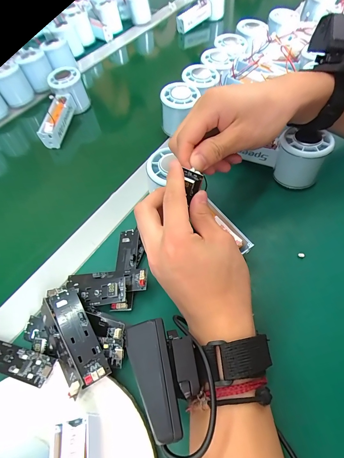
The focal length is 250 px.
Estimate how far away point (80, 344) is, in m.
0.216
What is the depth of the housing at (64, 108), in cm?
42.6
